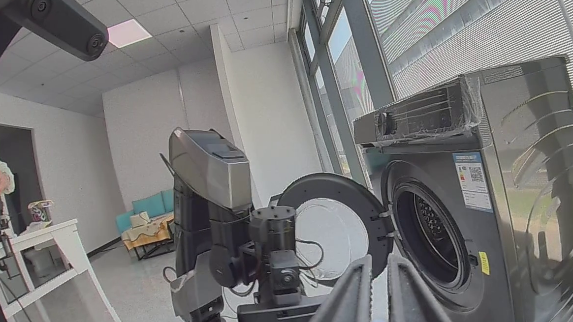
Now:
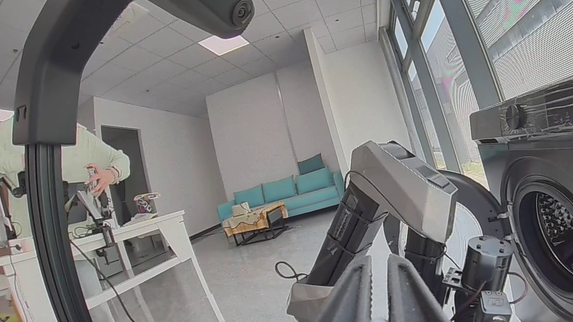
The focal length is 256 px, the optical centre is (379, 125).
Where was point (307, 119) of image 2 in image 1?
[209, 120]
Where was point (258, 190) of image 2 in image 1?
[158, 199]
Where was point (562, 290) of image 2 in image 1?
[440, 280]
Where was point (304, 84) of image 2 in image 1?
[208, 84]
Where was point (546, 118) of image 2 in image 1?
[407, 125]
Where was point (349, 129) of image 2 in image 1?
[252, 133]
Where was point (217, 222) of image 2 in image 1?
[117, 235]
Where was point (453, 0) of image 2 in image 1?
[357, 8]
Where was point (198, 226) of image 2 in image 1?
[98, 240]
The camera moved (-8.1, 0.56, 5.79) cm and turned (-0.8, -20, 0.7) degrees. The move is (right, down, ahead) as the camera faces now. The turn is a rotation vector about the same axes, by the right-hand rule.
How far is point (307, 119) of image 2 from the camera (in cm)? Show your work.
Match in image 1: (209, 120)
Lens distortion: too large to triangulate
Estimated depth ~ 514.9 cm
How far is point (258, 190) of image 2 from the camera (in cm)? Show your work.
Match in image 1: (158, 199)
Lens distortion: too large to triangulate
Estimated depth ~ 472.8 cm
